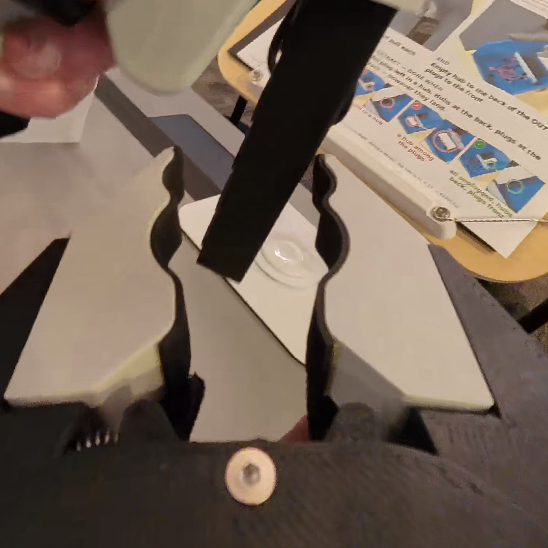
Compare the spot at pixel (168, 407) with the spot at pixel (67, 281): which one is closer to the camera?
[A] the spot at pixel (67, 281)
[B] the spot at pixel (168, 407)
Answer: A
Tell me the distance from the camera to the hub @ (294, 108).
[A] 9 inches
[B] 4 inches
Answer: B
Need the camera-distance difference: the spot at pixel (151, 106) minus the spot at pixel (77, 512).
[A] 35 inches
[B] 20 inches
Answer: B
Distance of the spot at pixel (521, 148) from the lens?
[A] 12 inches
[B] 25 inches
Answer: A
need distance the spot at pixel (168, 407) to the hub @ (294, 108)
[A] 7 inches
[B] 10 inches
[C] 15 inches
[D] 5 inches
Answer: B
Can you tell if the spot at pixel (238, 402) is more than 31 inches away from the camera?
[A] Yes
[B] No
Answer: B
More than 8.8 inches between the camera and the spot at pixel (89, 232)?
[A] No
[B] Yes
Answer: A
